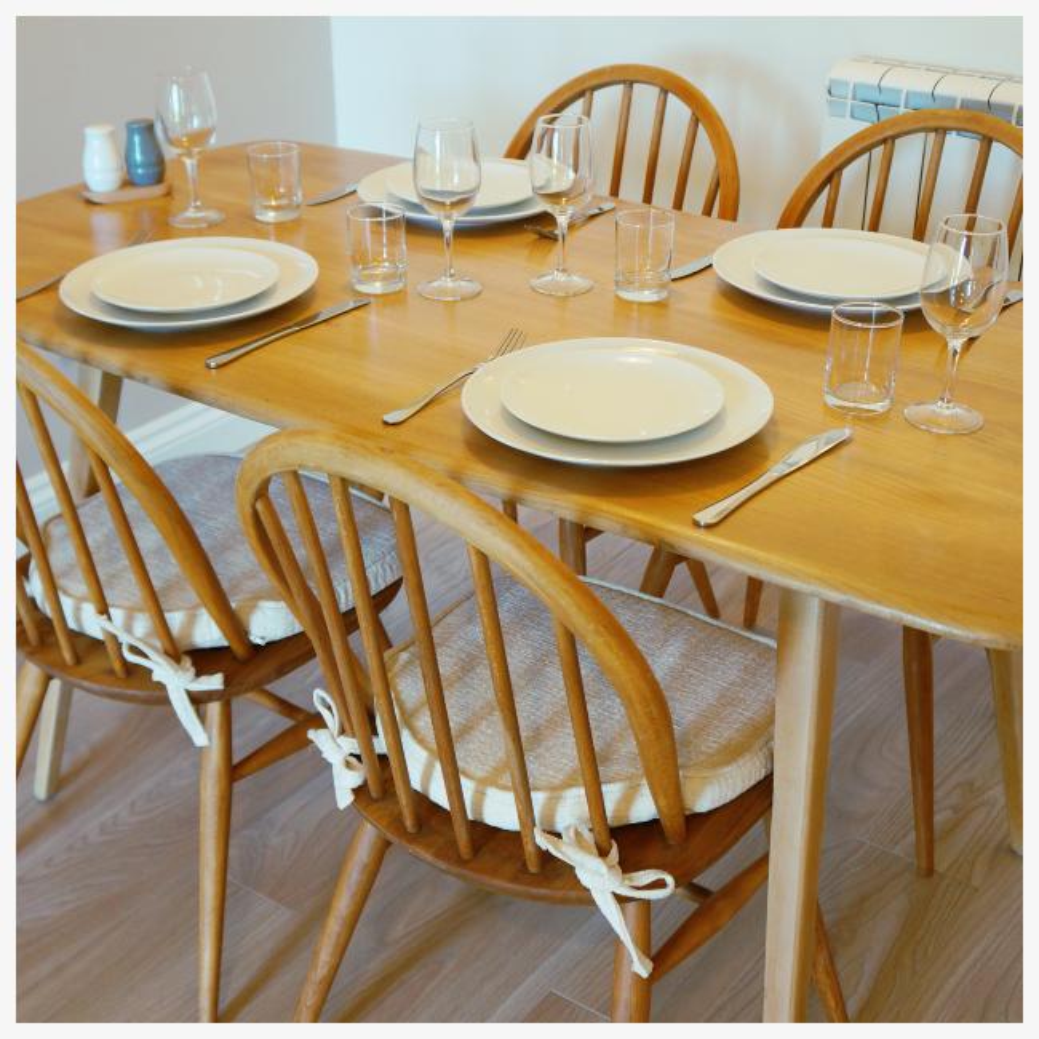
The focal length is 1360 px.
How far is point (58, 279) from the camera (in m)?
1.681
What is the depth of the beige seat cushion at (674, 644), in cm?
135.3
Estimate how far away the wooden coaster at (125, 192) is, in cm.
202.1
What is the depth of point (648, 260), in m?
1.642
